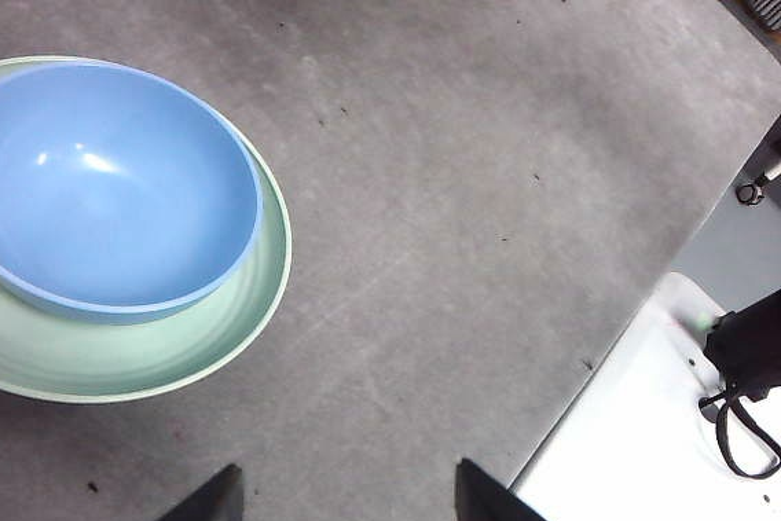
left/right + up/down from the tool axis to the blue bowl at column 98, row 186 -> Left by 139 mm; up by 25 mm.
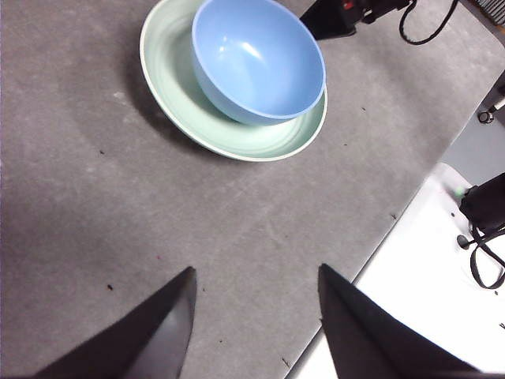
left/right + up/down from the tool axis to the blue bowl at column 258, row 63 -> Left by 1 mm; up by 62 mm.
